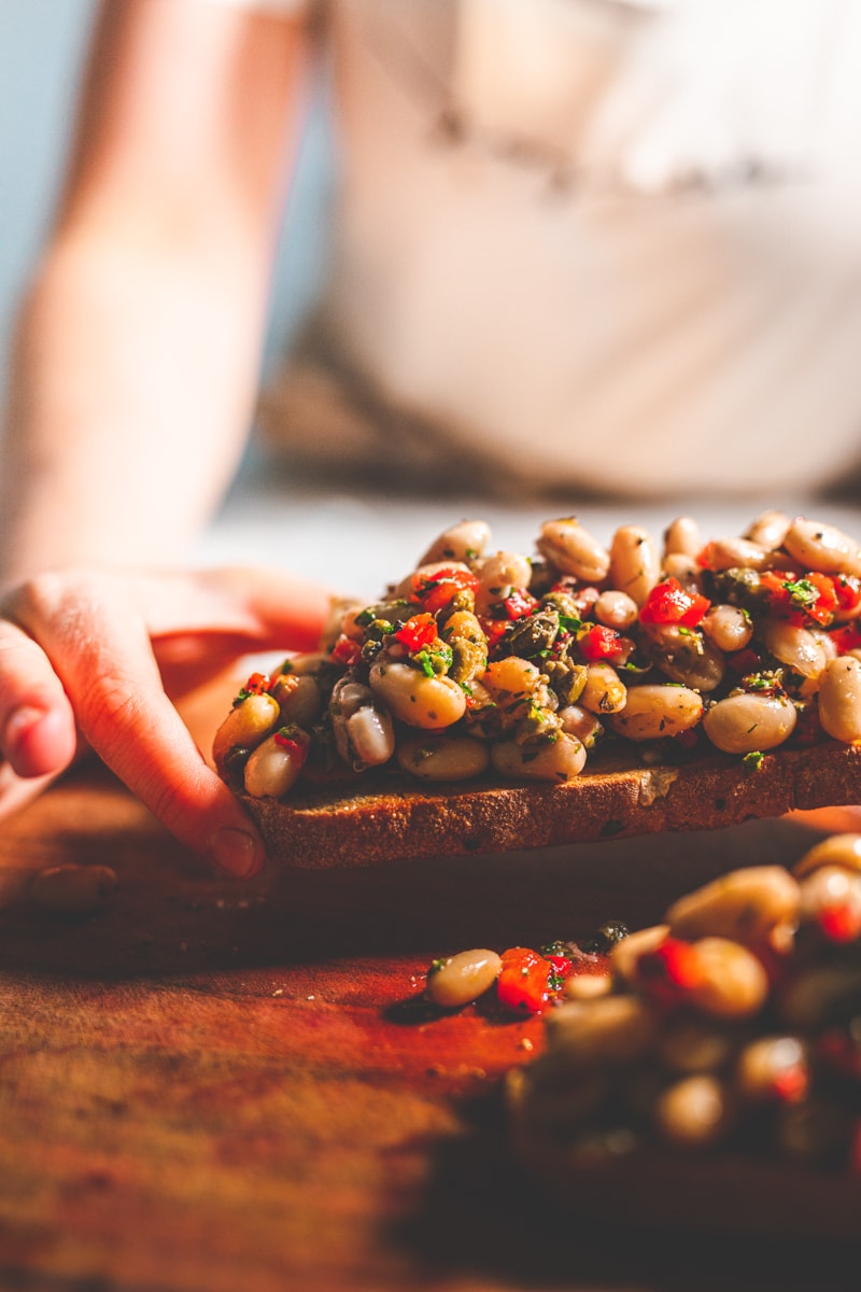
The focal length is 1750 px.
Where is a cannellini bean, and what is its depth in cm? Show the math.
Pixel: (738, 906)
Opposite edges: (667, 923), (800, 892)
Size in pixels = √((800 − 667)² + (923 − 892)²) = 137 px
True size ≈ 1.7 cm
Depth = focal length × true size / size in pixels = 1750 × 1.7 / 137 = 21.7 cm
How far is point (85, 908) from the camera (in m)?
0.29
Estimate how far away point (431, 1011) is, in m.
0.26
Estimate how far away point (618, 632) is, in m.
0.28
